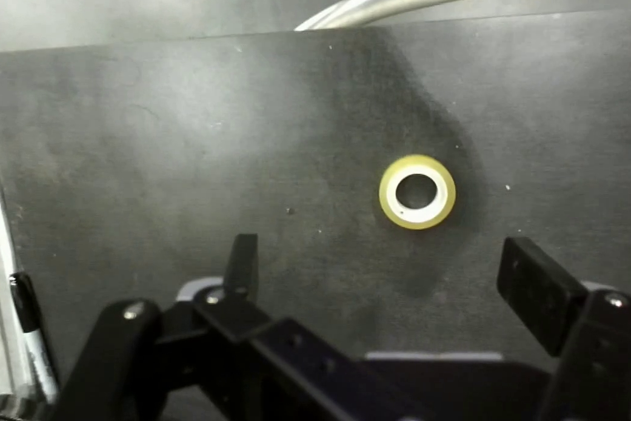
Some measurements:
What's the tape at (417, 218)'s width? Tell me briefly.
Measured across, the tape at (417, 218) comes to 5 cm.
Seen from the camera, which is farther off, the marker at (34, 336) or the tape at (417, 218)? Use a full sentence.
Between the marker at (34, 336) and the tape at (417, 218), the more distant from the lens is the marker.
